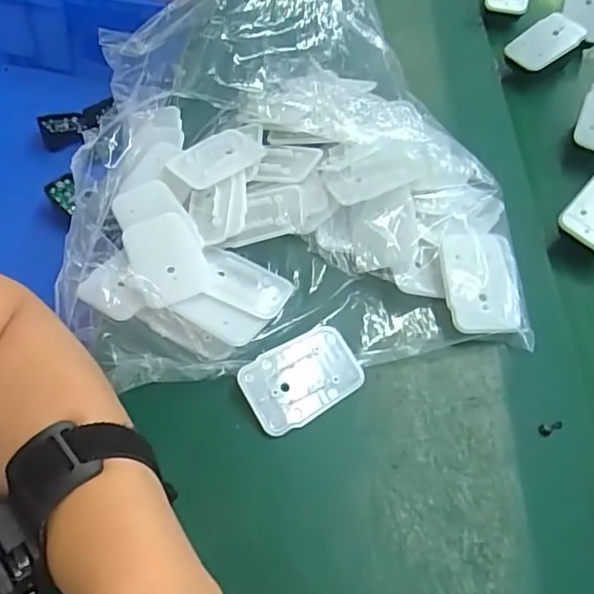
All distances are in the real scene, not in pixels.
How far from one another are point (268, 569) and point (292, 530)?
2.2 cm

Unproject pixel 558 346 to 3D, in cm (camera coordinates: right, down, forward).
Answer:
(16.5, 3.1, 37.3)

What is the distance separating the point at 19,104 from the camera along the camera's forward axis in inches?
29.31

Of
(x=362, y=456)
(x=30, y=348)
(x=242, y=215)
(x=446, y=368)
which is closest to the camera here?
(x=30, y=348)

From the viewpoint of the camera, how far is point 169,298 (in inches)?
13.55

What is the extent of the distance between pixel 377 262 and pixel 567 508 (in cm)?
16.8

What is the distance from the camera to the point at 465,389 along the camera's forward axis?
34.6 cm

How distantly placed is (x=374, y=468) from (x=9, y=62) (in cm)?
83.2

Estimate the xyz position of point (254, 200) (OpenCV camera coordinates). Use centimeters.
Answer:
(-3.0, -6.9, 40.0)

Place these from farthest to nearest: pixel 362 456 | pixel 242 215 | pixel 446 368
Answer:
pixel 242 215, pixel 446 368, pixel 362 456

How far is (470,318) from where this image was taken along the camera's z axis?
36.0 centimetres

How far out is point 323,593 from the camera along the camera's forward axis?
27.9 centimetres

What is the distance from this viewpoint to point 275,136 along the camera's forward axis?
0.445m

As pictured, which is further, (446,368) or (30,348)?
(446,368)

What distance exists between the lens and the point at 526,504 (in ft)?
1.026

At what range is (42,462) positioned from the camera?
23.4 cm

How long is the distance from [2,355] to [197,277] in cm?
12.4

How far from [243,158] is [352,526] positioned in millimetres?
251

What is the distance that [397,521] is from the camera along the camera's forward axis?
303 mm

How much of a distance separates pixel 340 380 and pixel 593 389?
0.512ft

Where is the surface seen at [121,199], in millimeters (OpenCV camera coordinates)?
(-126, -70, 398)

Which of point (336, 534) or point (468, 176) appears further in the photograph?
point (468, 176)

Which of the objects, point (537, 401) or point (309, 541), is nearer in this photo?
point (309, 541)
